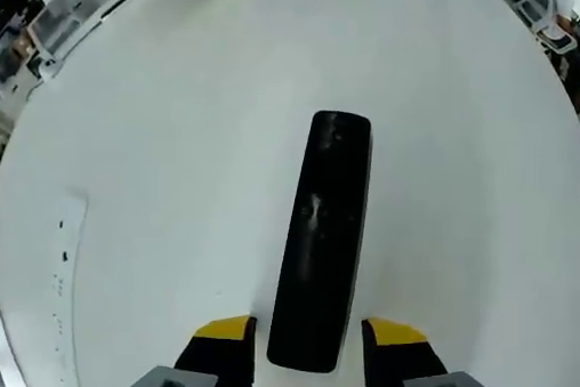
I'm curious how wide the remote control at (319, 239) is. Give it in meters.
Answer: 0.036
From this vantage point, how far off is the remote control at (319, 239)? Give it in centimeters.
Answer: 11.5
